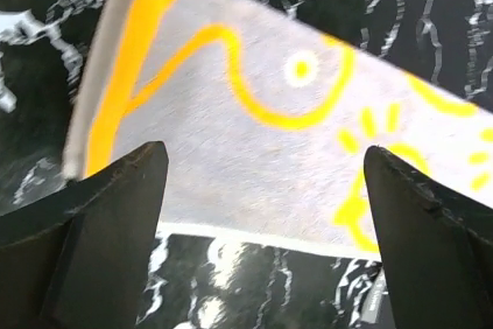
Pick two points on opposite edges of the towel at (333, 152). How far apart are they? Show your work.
Actual size ≈ 13.1 cm
Edges: (289, 247), (378, 58)
Size in the image = √((378 − 289)² + (247 − 58)²) = 209 px
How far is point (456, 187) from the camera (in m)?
0.349
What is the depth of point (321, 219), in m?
0.287
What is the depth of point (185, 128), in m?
0.232
